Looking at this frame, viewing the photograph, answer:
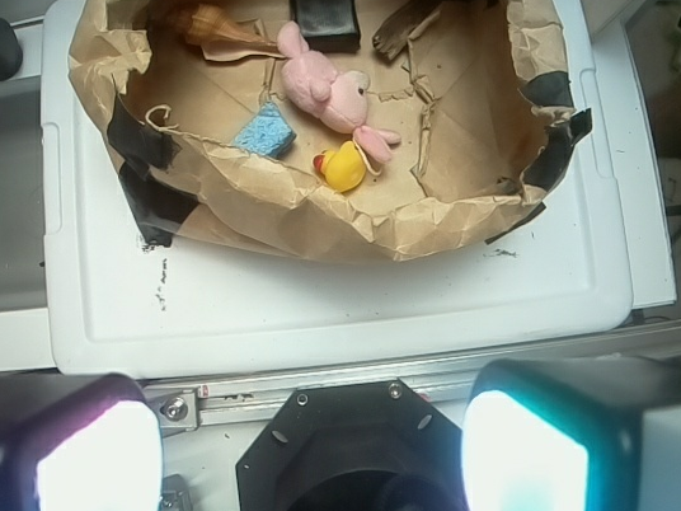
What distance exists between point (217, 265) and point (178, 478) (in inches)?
5.81

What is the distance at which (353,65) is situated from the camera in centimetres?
30.7

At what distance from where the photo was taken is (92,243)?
280mm

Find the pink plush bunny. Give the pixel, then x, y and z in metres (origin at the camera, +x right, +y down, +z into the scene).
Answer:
(323, 88), at (-0.010, -0.107, 0.267)

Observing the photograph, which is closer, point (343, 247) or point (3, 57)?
point (343, 247)

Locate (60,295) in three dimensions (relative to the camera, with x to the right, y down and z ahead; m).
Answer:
(-0.197, 0.029, 0.275)

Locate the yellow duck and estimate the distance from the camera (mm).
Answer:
(343, 169), 282 mm

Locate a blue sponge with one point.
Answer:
(267, 132)

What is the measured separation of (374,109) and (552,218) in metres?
0.149

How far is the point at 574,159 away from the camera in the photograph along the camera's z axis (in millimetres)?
312

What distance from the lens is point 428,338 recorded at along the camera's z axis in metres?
0.294

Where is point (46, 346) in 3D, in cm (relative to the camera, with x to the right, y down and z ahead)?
(-20.9, 6.5, 27.5)

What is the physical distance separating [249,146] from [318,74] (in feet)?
0.213

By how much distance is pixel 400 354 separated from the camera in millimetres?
292

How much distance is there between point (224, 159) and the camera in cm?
18.1

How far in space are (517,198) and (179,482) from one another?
26.9 cm

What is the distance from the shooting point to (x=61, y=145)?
283 millimetres

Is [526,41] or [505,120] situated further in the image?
[505,120]

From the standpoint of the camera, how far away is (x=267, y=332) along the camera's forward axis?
0.938 feet

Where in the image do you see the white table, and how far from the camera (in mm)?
(333, 303), 291 mm
